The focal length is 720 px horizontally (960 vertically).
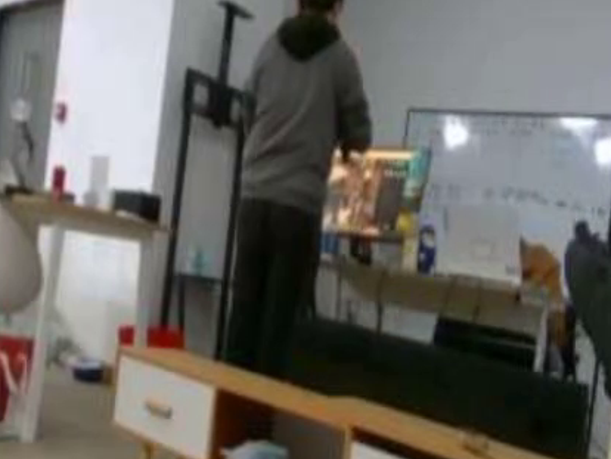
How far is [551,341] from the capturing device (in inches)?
129.24

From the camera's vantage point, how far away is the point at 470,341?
133.39 inches

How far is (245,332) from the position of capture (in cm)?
288.8

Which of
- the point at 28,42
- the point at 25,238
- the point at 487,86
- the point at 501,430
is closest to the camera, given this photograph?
the point at 501,430

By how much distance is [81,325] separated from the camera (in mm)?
4212

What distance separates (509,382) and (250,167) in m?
1.392

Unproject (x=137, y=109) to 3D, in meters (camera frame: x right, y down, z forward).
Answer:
(-1.044, -0.569, 4.423)

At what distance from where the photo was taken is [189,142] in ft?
14.582

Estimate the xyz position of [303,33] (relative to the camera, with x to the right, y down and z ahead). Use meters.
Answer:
(-0.011, -0.595, 2.916)

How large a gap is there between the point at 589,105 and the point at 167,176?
2.596 meters

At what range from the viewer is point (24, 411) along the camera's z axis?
260.2 centimetres

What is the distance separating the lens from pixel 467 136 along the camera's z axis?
4.976 meters

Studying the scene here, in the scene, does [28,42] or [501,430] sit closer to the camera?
[501,430]

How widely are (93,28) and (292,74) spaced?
7.867 feet

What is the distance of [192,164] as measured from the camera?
4.459 m

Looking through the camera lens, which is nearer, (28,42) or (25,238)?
(25,238)

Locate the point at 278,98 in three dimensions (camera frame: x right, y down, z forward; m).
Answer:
(-0.112, -0.404, 2.932)

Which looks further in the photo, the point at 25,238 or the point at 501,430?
the point at 25,238

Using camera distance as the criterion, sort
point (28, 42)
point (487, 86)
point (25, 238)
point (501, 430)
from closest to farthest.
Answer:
1. point (501, 430)
2. point (25, 238)
3. point (487, 86)
4. point (28, 42)

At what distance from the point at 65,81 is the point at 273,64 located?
2.516 meters

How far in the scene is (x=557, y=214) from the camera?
4.551 meters

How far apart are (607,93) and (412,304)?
1.972 m

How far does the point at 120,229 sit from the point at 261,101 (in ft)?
2.331
